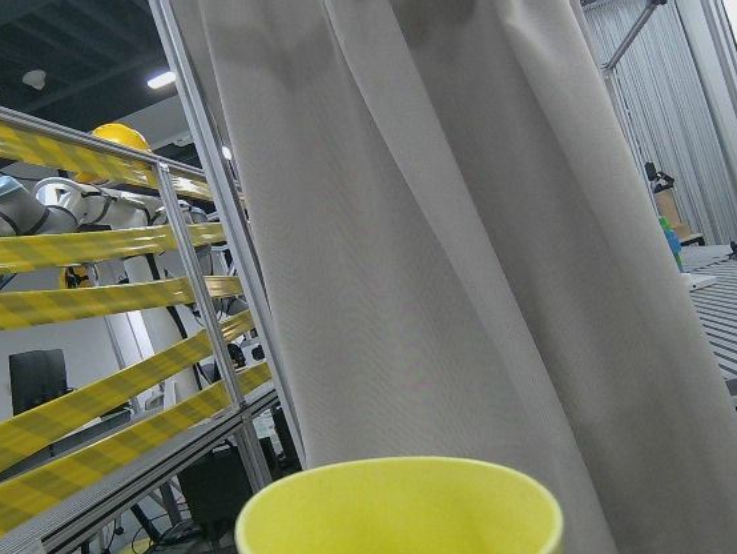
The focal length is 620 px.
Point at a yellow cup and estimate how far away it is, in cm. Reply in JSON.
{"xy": [391, 546], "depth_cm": 15.8}
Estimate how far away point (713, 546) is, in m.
0.742
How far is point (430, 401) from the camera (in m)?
0.822
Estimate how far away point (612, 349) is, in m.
0.768
